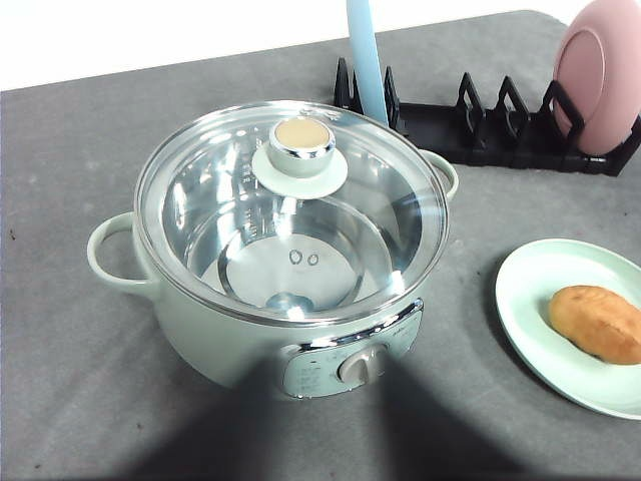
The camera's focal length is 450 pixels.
[request] Suppose the potato gets nudged to the left in the picture; would it end up more centred?
[reply] yes
[request] Which way, right or left, is the wrong direction to pan the camera to centre the potato?
[reply] left
[request] Trimming the image from the top edge downward, which of the potato or the lid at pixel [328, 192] stays visible longer?
[reply] the potato
